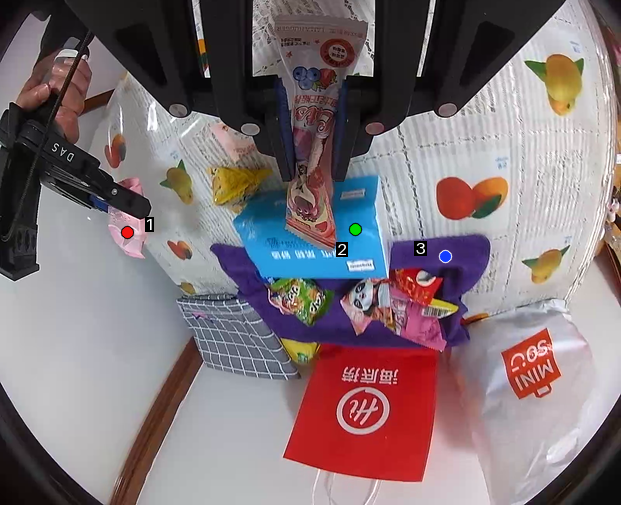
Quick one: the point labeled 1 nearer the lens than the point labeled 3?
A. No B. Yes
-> B. Yes
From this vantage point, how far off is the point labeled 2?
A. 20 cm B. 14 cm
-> A. 20 cm
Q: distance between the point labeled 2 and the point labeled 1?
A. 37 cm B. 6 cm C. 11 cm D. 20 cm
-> D. 20 cm
